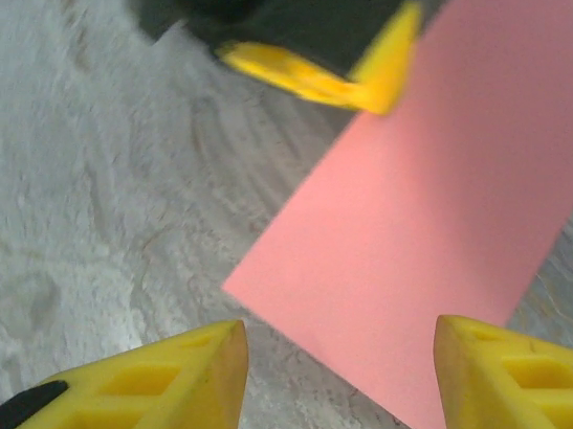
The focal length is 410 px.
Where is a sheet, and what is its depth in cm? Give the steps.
Location: (461, 195)
Endpoints: (376, 116), (549, 250)
Span in pixels = √((549 − 376)² + (250 − 116)²) = 219 px
True span ≈ 9.2 cm
Distance = focal length × true span / span in pixels = 410 × 9.2 / 219 = 17.2 cm
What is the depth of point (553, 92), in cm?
18.7
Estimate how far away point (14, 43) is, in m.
0.243
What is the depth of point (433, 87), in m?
0.175
